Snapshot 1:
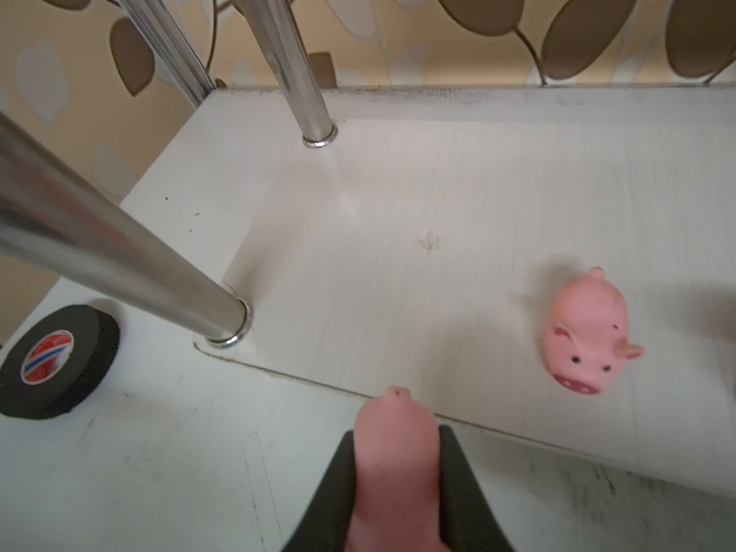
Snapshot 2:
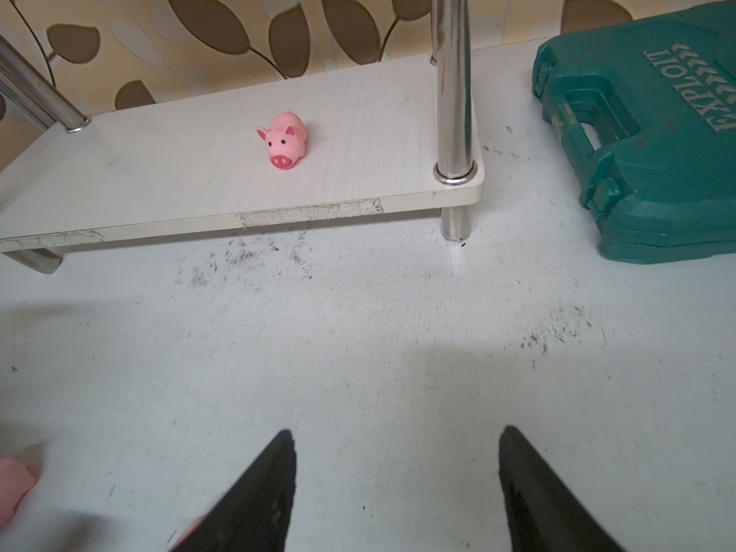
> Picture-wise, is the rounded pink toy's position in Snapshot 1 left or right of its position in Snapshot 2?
Right.
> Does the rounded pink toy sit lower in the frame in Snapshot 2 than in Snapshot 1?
No.
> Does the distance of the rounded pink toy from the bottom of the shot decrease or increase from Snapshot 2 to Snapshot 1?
Decrease.
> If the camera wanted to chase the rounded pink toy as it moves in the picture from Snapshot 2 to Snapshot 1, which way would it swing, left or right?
Right.
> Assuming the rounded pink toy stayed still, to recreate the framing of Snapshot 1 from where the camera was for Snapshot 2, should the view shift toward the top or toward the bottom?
Toward the top.
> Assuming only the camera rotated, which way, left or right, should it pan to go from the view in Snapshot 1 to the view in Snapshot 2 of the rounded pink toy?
Right.
